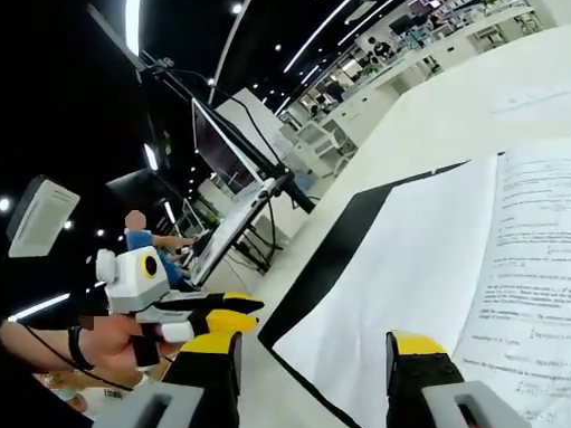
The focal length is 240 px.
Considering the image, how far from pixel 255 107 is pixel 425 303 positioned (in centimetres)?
491.9

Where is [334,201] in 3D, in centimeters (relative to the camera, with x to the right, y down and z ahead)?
(10.9, -2.8, 51.9)

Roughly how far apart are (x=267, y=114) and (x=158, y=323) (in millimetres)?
4768

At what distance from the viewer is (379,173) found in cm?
43.5

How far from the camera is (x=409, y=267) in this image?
0.198m

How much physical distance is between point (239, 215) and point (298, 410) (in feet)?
1.337

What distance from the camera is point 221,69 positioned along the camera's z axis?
10.973 feet

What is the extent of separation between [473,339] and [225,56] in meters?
4.035

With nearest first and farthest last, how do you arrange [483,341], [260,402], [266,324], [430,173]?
[483,341], [260,402], [430,173], [266,324]

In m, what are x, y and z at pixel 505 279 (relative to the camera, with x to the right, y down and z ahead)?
(0.148, 0.041, 0.102)

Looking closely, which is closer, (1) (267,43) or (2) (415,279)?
(2) (415,279)

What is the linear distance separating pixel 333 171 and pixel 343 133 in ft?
2.058

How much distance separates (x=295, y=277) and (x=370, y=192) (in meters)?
0.200

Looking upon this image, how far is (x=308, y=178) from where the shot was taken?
3978mm

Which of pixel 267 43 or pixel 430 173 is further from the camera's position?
pixel 267 43

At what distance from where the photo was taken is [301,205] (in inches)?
26.11

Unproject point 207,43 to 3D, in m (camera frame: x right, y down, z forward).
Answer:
(-1.202, -2.509, 2.649)

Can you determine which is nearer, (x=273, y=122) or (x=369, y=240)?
(x=369, y=240)

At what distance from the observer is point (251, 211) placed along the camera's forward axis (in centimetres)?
46.3

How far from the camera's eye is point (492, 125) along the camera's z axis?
0.231 meters

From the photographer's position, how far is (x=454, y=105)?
1.255ft

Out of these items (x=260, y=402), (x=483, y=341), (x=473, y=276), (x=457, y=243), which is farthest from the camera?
(x=260, y=402)

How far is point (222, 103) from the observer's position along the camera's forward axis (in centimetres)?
435.5
